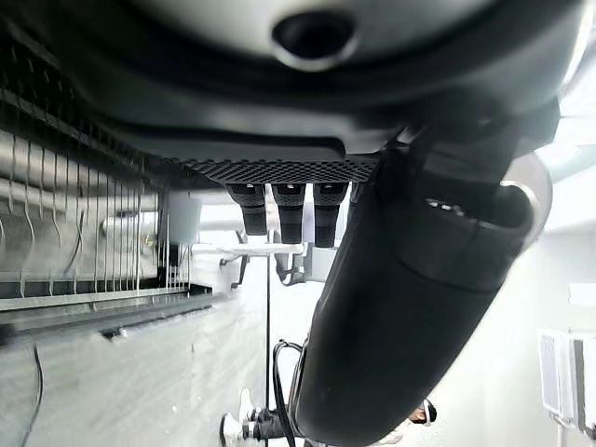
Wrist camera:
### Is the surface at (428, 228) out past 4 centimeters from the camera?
yep

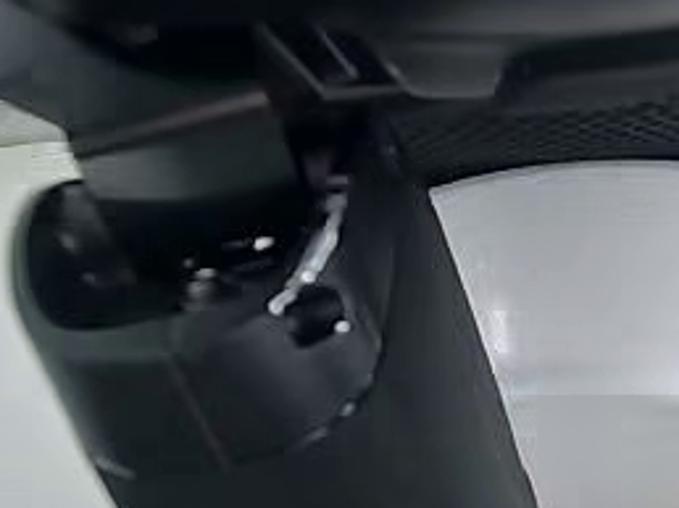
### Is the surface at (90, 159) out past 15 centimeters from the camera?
nope

